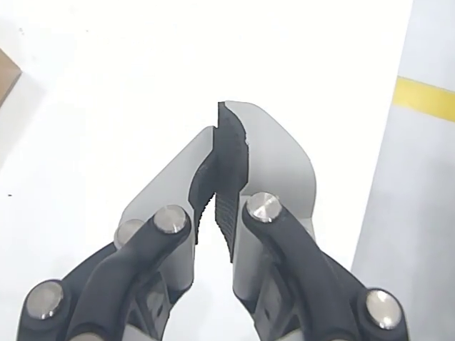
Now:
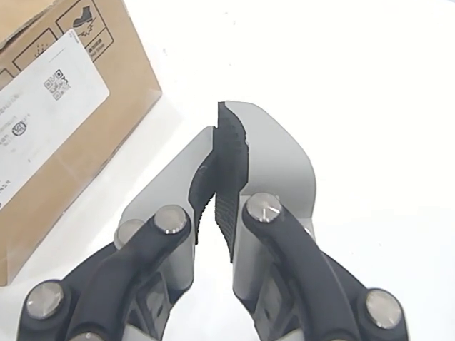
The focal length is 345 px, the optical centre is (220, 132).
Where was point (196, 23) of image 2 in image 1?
out of view
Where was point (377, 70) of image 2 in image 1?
[228, 9]
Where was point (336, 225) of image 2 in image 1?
hidden
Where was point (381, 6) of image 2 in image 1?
out of view
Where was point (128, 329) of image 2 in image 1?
on the gripper
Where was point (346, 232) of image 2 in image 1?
hidden
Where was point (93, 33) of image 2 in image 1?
out of view
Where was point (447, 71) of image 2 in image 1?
out of view
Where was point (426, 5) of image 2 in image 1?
out of view
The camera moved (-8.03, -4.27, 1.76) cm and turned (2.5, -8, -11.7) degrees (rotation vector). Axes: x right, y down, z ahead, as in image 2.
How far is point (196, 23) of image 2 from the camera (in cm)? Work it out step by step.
Match in image 1: out of view, so can't triangulate
Estimated depth ~ 43.0 cm
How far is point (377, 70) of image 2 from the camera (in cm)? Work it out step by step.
Match in image 1: (228, 9)
Lens distortion: too large to triangulate
Estimated depth ~ 35.9 cm
